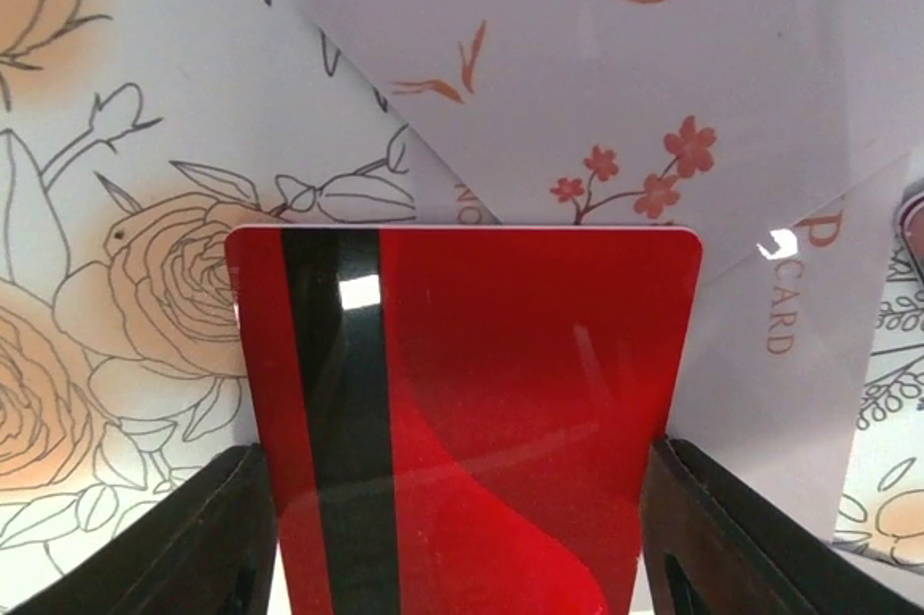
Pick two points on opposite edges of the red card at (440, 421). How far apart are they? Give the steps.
Physical size: about 5.4 cm
Opposite edges: (258, 421), (665, 421)
Apparent size = 665 - 258 = 407 px
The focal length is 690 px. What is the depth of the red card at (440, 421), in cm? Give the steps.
Distance from the camera = focal length * physical size / apparent size = 690 * 5.4 / 407 = 9.2 cm
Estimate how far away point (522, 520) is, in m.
0.098
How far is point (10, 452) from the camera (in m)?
0.095
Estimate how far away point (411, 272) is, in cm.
7.9
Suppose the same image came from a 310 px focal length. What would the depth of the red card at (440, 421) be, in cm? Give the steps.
Distance from the camera = focal length * physical size / apparent size = 310 * 5.4 / 407 = 4.1 cm
